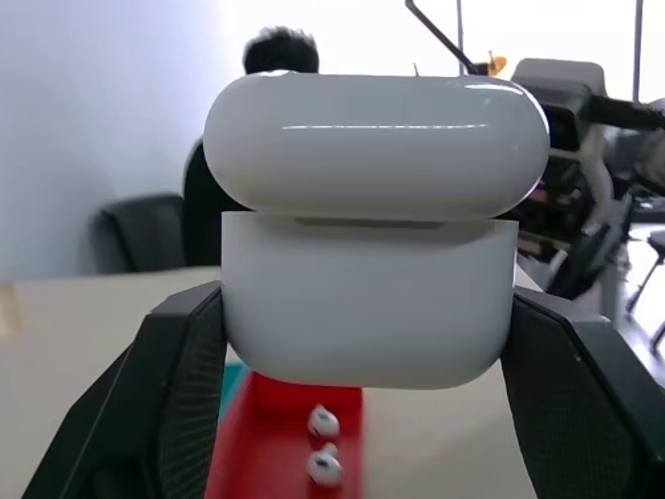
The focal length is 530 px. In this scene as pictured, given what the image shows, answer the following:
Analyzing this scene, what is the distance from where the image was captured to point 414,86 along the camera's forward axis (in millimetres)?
79

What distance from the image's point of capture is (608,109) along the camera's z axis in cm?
25.6

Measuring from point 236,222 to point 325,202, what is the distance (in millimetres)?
18

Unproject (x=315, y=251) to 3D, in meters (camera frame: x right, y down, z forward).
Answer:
(-0.003, 0.000, 0.088)

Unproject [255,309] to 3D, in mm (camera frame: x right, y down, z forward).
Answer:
(-13, 10, 90)

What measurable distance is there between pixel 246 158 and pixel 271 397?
1.076 ft

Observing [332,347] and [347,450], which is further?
[347,450]

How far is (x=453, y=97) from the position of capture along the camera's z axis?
78 mm

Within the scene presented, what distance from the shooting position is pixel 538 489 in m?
0.080

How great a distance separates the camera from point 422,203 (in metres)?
0.080

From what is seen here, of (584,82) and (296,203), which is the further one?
(584,82)

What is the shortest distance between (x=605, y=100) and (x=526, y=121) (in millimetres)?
216

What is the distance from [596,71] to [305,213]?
0.832ft

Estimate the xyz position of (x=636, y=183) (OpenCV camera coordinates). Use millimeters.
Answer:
(190, -41, 330)

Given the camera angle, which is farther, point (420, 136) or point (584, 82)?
point (584, 82)

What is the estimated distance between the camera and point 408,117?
7.7 cm

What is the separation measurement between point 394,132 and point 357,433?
31.6 centimetres

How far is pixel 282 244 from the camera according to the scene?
0.290 feet

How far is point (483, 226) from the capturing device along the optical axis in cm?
8.6

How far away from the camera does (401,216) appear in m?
0.083

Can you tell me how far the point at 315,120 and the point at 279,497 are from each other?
27.9 cm
